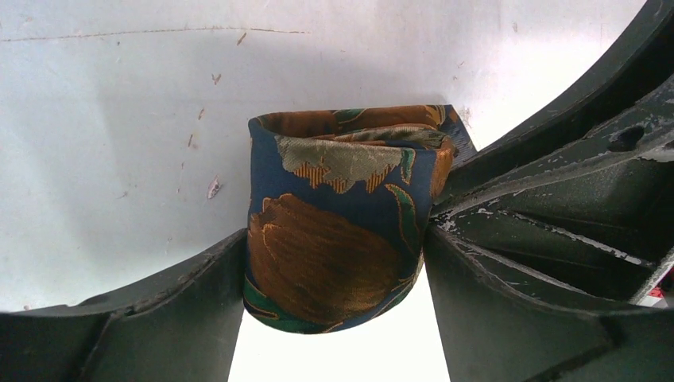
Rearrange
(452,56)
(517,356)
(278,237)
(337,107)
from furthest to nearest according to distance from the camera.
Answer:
(452,56) → (337,107) → (278,237) → (517,356)

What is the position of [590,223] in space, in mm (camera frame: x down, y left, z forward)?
(11, -89, 121)

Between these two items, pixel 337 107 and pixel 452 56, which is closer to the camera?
pixel 337 107

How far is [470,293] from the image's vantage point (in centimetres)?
9.4

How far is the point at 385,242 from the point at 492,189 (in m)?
0.048

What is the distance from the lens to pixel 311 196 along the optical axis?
104 millimetres

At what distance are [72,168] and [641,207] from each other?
19.3 centimetres

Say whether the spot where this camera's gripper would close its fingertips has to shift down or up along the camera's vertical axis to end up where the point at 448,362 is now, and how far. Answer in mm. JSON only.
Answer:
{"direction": "down", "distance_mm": 39}

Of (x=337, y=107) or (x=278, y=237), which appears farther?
(x=337, y=107)

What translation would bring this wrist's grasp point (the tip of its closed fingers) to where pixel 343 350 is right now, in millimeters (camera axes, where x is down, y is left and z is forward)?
(72, -5, 44)

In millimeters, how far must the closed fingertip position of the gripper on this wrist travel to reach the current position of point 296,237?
42

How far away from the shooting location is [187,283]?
87mm

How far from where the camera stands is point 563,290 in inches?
3.09

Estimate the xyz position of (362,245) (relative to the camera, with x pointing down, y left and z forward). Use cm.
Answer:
(1.7, -0.8, 11.1)

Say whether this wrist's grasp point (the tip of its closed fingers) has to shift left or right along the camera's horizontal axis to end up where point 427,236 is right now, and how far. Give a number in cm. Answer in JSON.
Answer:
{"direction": "right", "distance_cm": 3.9}

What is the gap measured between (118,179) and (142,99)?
31 millimetres

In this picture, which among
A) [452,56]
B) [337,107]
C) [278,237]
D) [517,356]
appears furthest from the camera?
[452,56]

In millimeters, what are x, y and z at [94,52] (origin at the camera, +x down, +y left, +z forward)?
(-47, 83, 115)

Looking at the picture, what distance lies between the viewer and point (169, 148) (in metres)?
0.131

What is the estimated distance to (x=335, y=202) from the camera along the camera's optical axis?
105 millimetres

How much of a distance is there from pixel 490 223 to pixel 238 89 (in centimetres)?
11.5

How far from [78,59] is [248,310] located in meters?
0.103

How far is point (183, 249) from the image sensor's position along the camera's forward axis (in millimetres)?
140

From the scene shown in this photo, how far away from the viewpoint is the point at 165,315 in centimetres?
7.7

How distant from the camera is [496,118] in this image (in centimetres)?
22.6

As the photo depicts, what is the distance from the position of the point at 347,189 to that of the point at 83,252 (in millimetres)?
100

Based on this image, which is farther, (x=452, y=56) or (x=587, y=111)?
(x=452, y=56)
